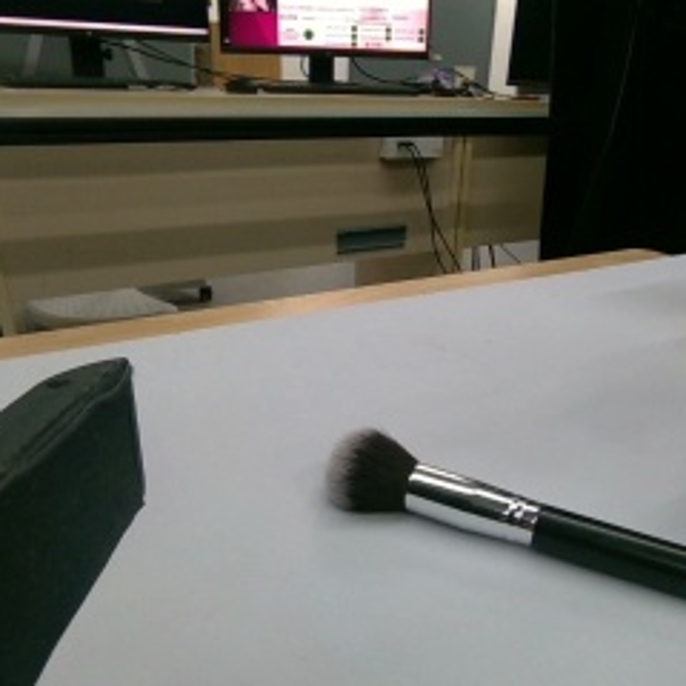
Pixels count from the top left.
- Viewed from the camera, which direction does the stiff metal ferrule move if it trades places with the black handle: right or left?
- Right
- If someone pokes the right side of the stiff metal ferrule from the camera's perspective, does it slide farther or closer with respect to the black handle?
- Farther
